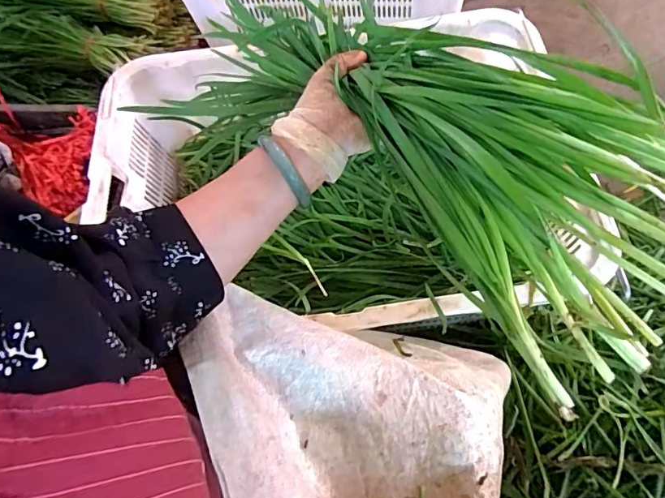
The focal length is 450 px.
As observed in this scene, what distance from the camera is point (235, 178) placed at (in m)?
0.357

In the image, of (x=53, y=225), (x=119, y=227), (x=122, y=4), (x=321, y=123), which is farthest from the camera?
(x=122, y=4)

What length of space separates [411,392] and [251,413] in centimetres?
13.9

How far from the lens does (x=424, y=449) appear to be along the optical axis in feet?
1.302

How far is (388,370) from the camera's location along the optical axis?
41.9 centimetres

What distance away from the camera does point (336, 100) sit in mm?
370

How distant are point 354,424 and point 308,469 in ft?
0.169

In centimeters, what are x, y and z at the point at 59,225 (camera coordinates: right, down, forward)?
(-13.9, -1.3, 24.5)

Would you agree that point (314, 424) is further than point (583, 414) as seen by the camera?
No

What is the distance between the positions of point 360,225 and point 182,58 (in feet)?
1.302

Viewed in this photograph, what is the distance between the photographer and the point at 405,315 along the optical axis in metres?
0.533

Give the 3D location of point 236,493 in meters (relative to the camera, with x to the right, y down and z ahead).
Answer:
(-0.063, 0.164, 0.324)

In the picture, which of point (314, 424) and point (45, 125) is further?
point (45, 125)

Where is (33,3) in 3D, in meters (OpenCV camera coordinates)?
(-0.699, -0.581, 1.081)

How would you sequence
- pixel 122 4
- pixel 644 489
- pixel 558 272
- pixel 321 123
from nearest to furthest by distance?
1. pixel 558 272
2. pixel 321 123
3. pixel 644 489
4. pixel 122 4

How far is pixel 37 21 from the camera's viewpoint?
1.062 metres

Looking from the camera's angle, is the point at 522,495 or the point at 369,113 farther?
the point at 522,495

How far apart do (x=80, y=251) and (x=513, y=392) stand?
60.4cm

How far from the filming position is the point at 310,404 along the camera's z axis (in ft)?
1.328

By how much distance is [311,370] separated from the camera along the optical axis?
0.406m

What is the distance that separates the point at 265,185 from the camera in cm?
35.5

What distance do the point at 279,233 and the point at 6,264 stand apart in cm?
48.9

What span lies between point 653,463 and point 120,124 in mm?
891
